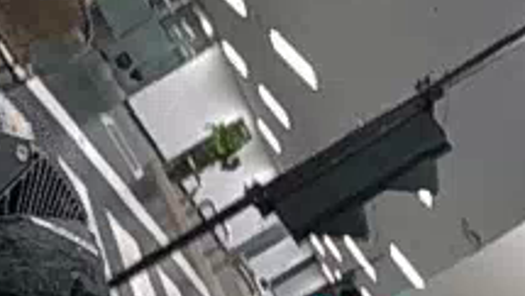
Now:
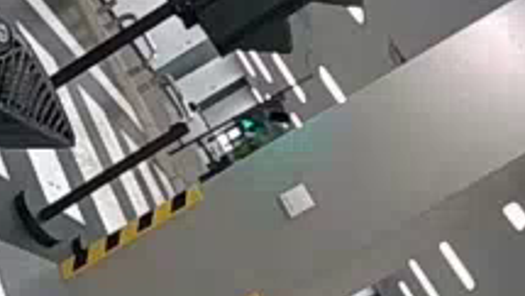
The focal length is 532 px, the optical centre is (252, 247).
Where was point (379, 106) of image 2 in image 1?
[466, 290]
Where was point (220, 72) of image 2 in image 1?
[291, 251]
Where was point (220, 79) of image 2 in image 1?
[291, 257]
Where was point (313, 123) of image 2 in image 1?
out of view
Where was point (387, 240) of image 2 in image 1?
out of view
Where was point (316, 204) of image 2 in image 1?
out of view
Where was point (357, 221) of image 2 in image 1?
out of view
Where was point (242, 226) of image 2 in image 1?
out of view
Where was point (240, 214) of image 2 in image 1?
out of view
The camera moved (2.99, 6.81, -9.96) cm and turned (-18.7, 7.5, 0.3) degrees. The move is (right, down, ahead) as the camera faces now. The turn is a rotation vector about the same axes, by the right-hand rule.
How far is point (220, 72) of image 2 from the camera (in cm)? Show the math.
In image 1: (291, 251)
Lens distortion: small
With the camera's turn undone = (291, 251) rotated by (18.7, -7.5, -0.3) degrees = (220, 71)
Shift in y = 71 - 72 = -1 px, too small to triangulate
Estimated depth: about 1203.5 cm
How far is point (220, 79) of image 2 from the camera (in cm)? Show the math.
In image 1: (291, 257)
Lens distortion: small
With the camera's turn undone = (291, 257) rotated by (18.7, -7.5, -0.3) degrees = (220, 78)
Shift in y = 78 - 79 = -1 px, too small to triangulate
Estimated depth: about 1203.6 cm
